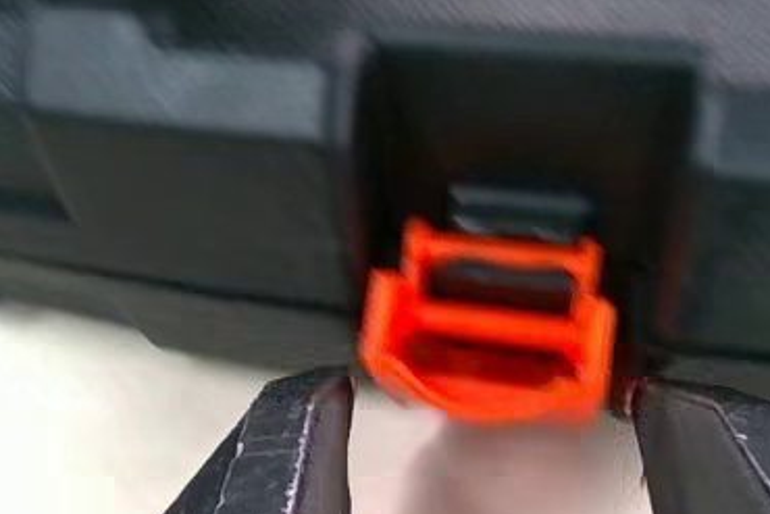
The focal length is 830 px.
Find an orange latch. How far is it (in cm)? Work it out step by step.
Position in the image: (496, 361)
Opposite edges: (366, 311), (612, 341)
Apparent size = √((612 - 366)² + (341 - 311)²) = 248 px
True size ≈ 2.8 cm
Depth = focal length × true size / apparent size = 830 × 2.8 / 248 = 9.4 cm
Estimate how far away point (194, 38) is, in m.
0.088
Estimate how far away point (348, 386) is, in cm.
10.4
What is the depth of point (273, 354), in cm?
12.3
